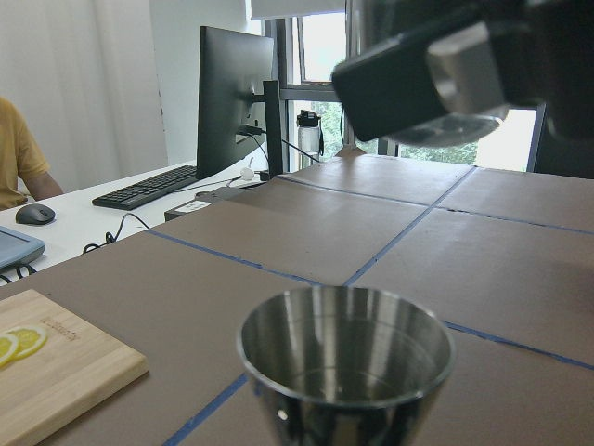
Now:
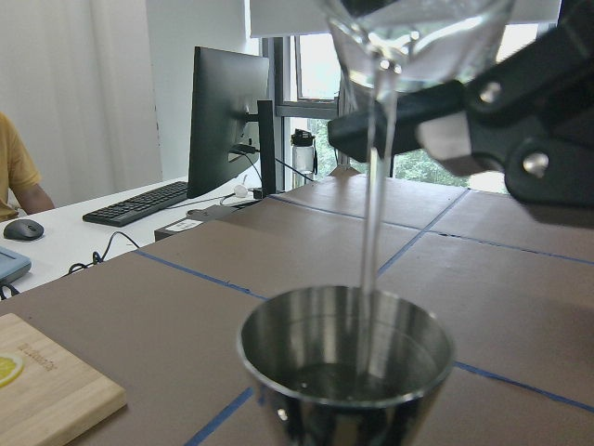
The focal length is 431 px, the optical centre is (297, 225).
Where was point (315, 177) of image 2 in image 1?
[321, 157]
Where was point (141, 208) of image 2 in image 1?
[150, 192]
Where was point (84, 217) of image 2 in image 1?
[94, 202]
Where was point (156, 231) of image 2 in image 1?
[166, 213]
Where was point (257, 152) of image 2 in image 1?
[264, 134]
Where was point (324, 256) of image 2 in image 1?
[333, 233]
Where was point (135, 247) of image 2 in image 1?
[146, 228]
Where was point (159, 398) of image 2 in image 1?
[179, 364]
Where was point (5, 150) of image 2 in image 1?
[12, 138]
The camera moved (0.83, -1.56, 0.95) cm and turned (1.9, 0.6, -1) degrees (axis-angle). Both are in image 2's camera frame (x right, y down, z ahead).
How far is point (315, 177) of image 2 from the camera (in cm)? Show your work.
Match in image 1: (321, 157)
Lens distortion: small
Without the rotation = (321, 157) rotated by (-1.9, -0.6, 1) degrees = (317, 172)
Shift in y = 172 − 177 = -5 px, too small to triangulate
Depth by eye ≈ 136.9 cm
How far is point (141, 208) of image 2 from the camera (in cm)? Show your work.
Match in image 1: (150, 192)
Lens distortion: small
Without the rotation = (150, 192) rotated by (-1.9, -0.6, 1) degrees = (146, 204)
Shift in x = 146 − 141 = 5 px, too small to triangulate
Depth by eye ≈ 127.9 cm
